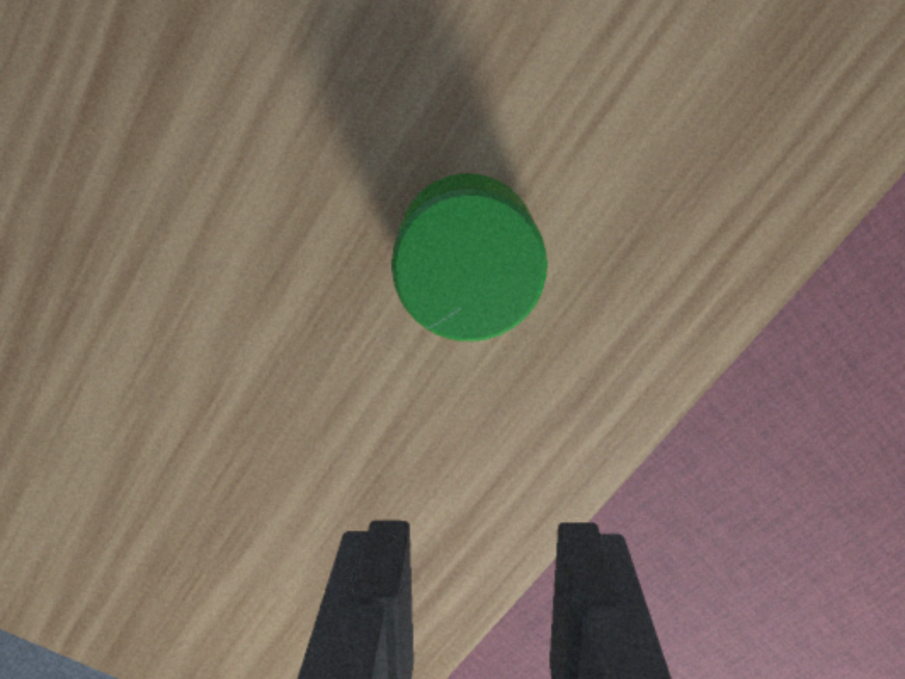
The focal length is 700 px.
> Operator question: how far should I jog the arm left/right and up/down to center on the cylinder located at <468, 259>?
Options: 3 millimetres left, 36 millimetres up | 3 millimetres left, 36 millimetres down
3 millimetres left, 36 millimetres up
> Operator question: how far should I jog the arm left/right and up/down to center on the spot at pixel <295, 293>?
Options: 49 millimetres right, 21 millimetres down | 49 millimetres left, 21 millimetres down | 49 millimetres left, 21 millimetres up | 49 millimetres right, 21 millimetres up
49 millimetres left, 21 millimetres up
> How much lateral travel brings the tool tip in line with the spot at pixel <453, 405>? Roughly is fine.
8 millimetres left
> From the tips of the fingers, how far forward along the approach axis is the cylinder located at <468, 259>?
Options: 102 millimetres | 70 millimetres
70 millimetres
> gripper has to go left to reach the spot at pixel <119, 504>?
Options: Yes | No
Yes
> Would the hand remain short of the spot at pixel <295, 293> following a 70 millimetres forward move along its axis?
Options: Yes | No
Yes
